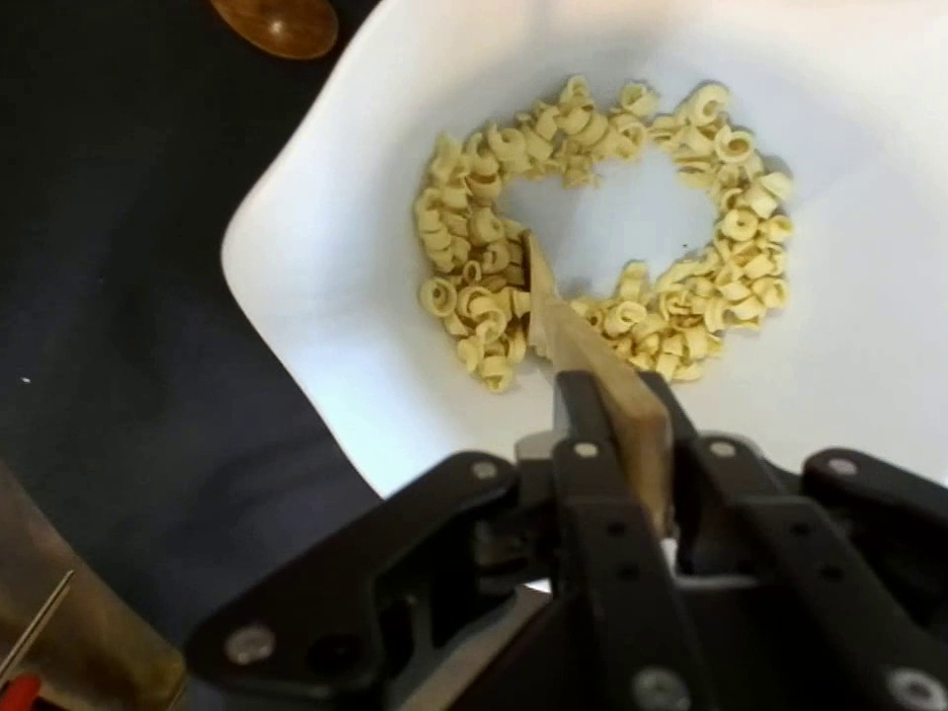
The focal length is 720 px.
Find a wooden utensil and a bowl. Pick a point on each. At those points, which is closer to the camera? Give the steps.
Wooden utensil: at (299, 33), depth ≈ 36.3 cm
Bowl: at (922, 102), depth ≈ 29.0 cm
Comparison: 29.0 < 36.3
Answer: bowl
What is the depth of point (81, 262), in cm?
41.7
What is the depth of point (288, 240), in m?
0.265
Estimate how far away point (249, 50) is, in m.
0.381
